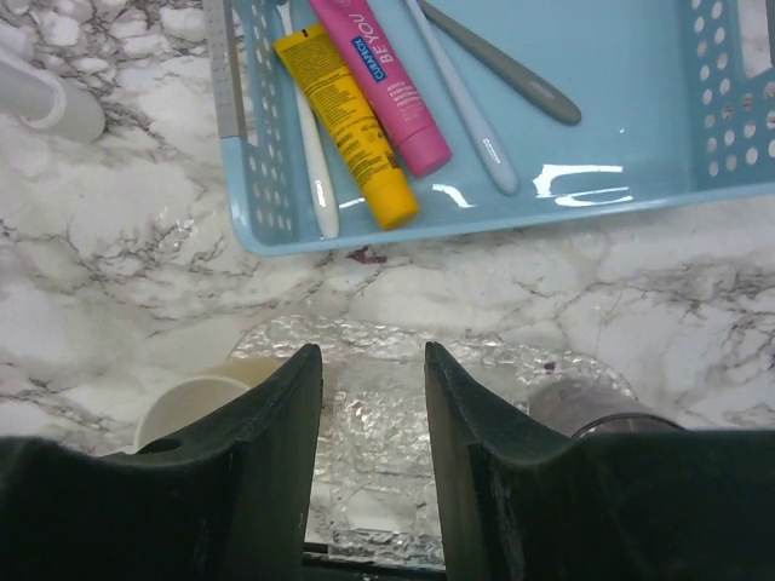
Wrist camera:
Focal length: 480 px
How far apart sideways are the gripper tips and the pink tube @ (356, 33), and in what direction? Tell me briefly. 0.6 inches left.
How far left or right of the fingertips is the blue basket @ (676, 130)? Tell me briefly. Probably 7.6 inches right.
Ignoring left-right and up-down, how far ahead of the fingers along the tool axis is the pink tube? Tell me briefly. Estimated 9.2 inches.
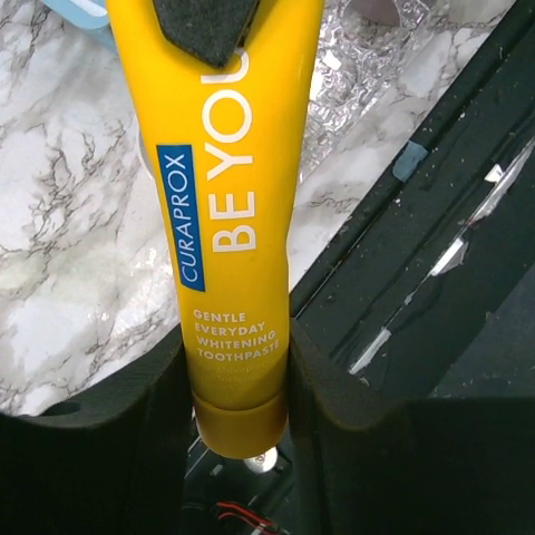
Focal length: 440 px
How far apart sideways are the gripper tips and the blue basket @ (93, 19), and in what direction? Tell me briefly. 4.0 inches left.
Ignoring left-right and up-down, how far ahead of the fingers along the tool axis is the blue basket? Tell me briefly. Estimated 8.7 inches.
